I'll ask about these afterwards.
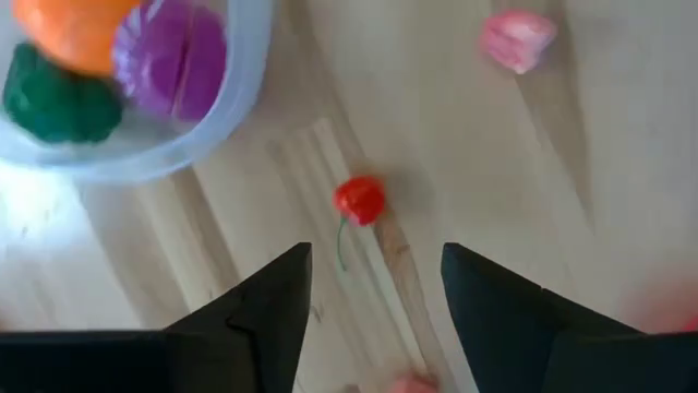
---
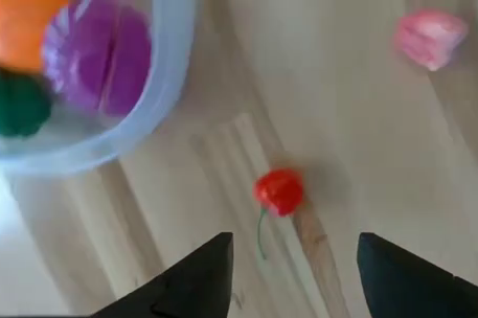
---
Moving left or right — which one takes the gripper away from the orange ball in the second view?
Right
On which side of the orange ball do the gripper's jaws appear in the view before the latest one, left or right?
Right
